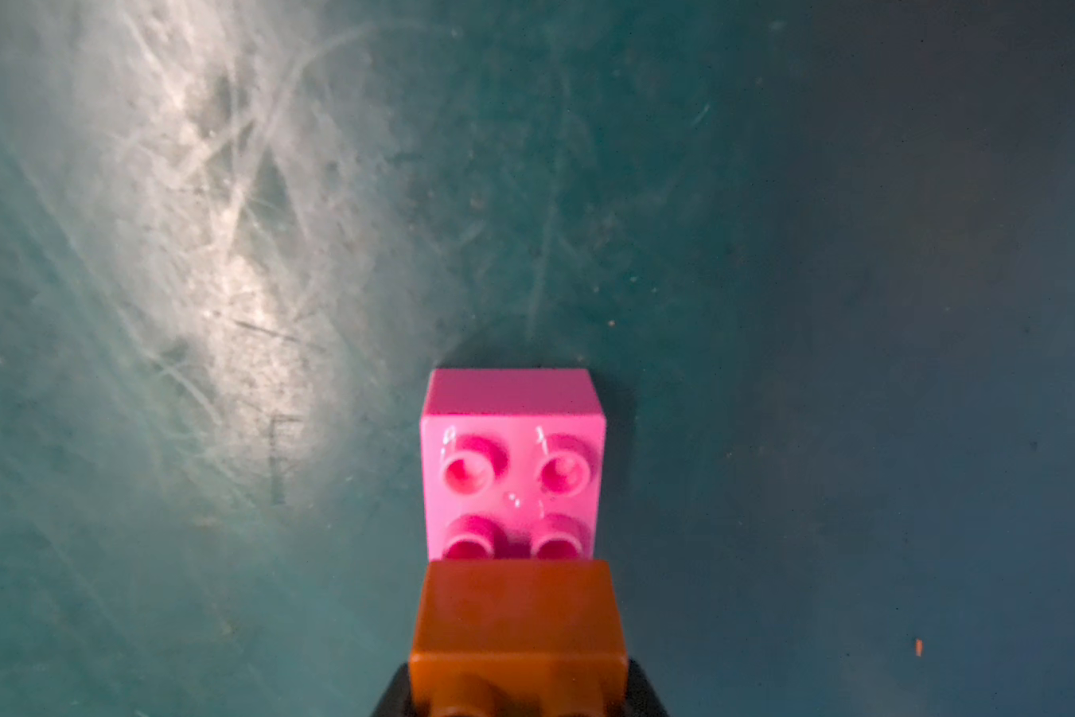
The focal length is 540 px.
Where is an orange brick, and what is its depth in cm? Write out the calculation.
Position in the image: (519, 656)
Opposite edges: (412, 653), (627, 657)
Size in the image = sqrt((627 - 412)**2 + (657 - 653)**2) = 215 px
Physical size ~ 3.1 cm
Distance = focal length * physical size / size in the image = 540 * 3.1 / 215 = 7.8 cm
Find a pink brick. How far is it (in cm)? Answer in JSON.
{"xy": [515, 428], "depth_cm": 9.1}
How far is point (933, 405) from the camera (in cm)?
11.3
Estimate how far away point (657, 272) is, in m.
0.10
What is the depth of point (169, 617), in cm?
13.1
